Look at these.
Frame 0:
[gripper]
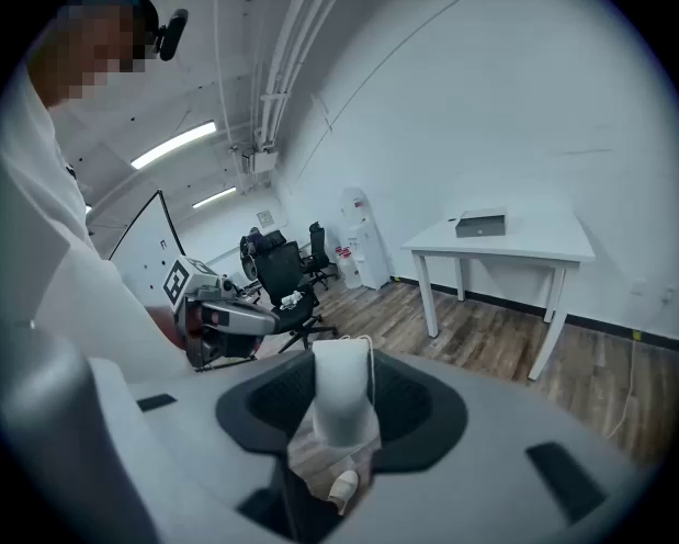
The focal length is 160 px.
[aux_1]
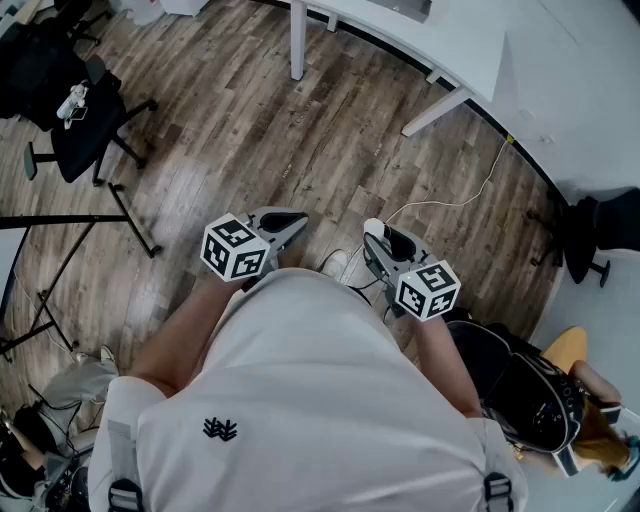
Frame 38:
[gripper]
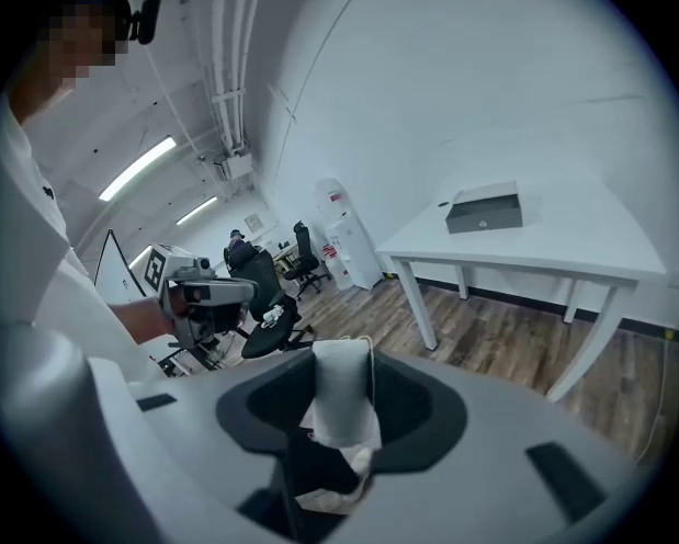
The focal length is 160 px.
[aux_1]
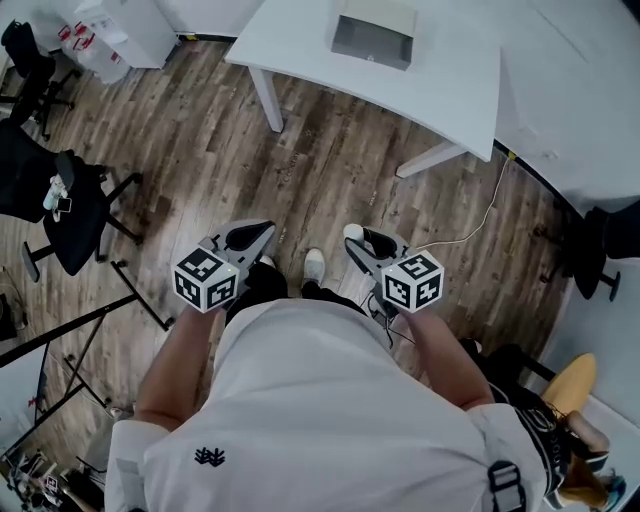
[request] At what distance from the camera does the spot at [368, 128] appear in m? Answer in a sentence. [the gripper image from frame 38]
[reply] The camera sees the spot at [368, 128] at a depth of 0.89 meters.
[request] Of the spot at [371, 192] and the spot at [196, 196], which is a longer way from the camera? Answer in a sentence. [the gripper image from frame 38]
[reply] Seen from the camera, of the spot at [371, 192] and the spot at [196, 196] the further one is the spot at [196, 196].
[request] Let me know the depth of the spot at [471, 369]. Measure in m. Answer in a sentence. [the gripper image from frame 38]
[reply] Seen from the camera, the spot at [471, 369] lies at a depth of 0.66 meters.
